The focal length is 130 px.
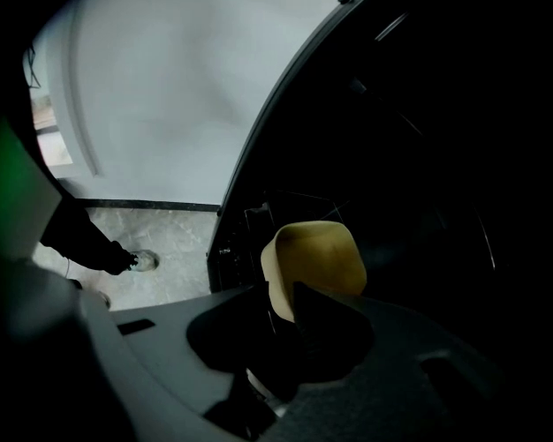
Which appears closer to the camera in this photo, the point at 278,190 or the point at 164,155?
the point at 278,190

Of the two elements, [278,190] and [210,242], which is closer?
[278,190]

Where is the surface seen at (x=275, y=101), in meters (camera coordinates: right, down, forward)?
(-0.002, -0.121, 0.107)

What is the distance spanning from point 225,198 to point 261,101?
0.378 m

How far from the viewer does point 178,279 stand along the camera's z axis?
56.5 centimetres

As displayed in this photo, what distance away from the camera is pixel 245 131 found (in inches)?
17.72

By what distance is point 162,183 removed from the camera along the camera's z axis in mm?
531

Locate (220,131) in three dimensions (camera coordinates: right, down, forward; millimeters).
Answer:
(-209, -333, 418)

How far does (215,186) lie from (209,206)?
0.186 m

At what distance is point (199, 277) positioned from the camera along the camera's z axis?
0.624 metres

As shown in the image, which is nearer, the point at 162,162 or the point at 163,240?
the point at 162,162

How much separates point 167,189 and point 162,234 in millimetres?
252

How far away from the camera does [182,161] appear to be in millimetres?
473

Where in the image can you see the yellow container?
[319,257]

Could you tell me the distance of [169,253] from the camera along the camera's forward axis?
0.597 meters

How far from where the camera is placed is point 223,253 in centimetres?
59.1

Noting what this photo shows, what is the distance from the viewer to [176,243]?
641 mm

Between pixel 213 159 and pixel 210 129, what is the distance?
0.143 meters
